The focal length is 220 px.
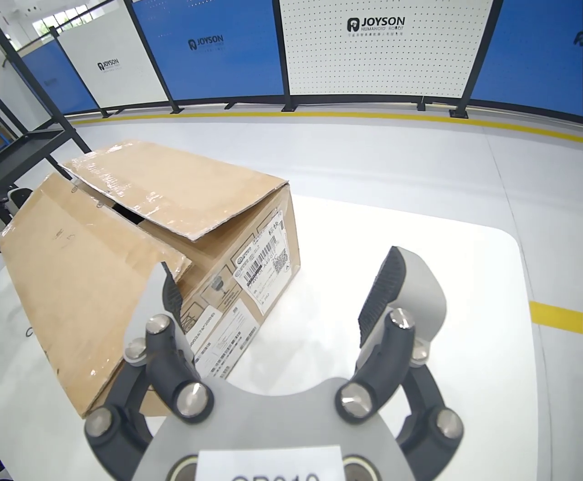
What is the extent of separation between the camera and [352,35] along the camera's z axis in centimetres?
154.2

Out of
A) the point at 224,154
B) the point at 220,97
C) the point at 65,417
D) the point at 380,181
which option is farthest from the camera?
the point at 220,97

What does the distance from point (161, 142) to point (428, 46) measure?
7.931 feet

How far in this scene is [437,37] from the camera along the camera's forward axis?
4.525ft

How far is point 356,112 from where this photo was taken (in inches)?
75.78

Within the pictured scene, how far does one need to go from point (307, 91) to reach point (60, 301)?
2.38 metres

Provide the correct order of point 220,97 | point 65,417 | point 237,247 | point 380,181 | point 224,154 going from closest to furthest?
point 237,247, point 65,417, point 380,181, point 224,154, point 220,97

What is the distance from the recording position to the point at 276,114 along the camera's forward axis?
211.9 cm

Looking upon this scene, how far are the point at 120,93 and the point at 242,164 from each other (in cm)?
243.6

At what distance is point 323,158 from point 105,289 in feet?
5.33

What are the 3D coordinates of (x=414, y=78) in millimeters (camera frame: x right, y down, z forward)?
(1036, -1337, 1632)

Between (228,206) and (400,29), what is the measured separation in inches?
84.24

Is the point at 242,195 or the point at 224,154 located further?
the point at 224,154

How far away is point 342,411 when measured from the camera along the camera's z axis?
0.191 feet

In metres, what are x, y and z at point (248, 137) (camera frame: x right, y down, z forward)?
(-0.330, -0.958, 1.933)

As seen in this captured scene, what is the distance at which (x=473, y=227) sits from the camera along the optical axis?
1.105 ft

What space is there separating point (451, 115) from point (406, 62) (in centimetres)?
57.0

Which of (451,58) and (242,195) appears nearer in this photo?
(242,195)

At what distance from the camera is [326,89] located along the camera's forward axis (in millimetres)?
1918

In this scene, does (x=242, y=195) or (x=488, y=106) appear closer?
(x=242, y=195)

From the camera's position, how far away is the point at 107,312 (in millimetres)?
162

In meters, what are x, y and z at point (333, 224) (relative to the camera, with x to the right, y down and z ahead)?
(0.085, -0.034, 0.388)

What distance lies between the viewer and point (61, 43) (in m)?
2.25
